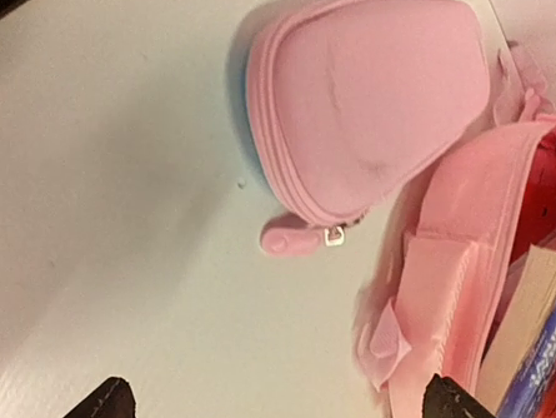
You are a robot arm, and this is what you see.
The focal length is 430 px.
Let me check the distance from point <1, 414> to point <150, 3>. Give it in mm. -> 172 millimeters
What distance separates point <29, 5> from the camera in mm? -> 124 millimeters
distance camera point <273, 197>
Give it in mm. -> 206 millimeters
quick check: point <150, 3> or point <26, 401> closer to cam? -> point <26, 401>
I'd like to know which is nearer the camera: point <75, 234> or point <509, 413>. -> point <75, 234>
